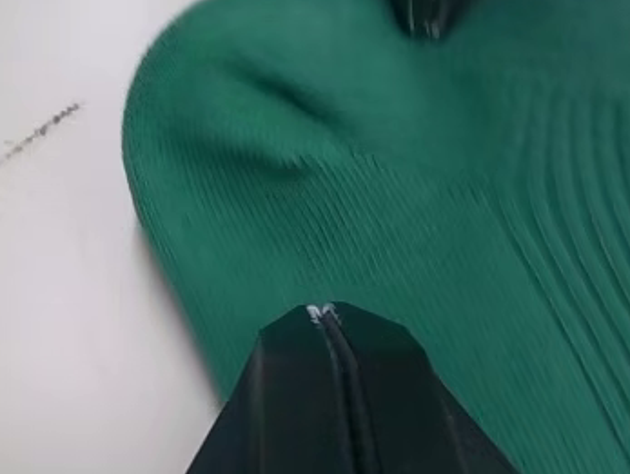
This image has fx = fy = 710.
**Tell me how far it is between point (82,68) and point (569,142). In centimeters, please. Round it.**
9cm

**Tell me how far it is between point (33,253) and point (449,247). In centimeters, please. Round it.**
6cm

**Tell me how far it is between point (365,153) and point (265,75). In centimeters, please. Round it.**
2cm

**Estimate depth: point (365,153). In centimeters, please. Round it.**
11cm

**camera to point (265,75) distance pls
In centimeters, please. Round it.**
12cm

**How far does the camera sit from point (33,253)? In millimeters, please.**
110mm

